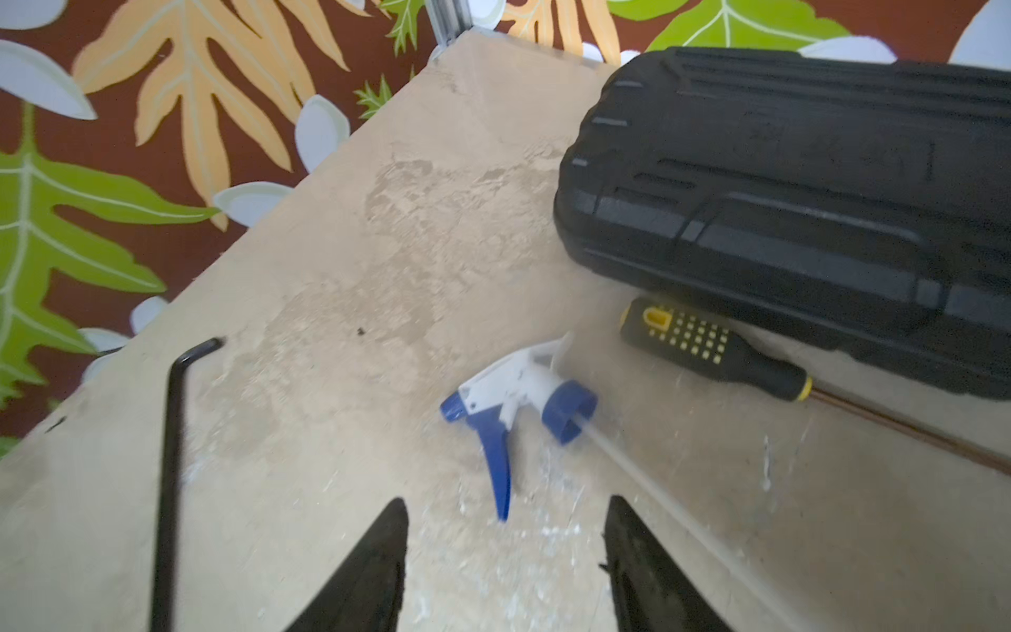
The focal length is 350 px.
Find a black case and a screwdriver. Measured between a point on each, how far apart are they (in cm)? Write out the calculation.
Black case: at (788, 189), depth ≈ 16.5 cm
Screwdriver: at (661, 330), depth ≈ 19.4 cm
Difference across the image ≈ 7.8 cm
Depth difference = 19.4 − 16.5 = 2.9 cm
Distance = √(difference across the image² + depth difference²) = √(7.8² + 2.9²) = 8.3 cm
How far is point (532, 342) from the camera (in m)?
0.234
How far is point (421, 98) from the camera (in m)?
0.372
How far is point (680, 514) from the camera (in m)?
0.180
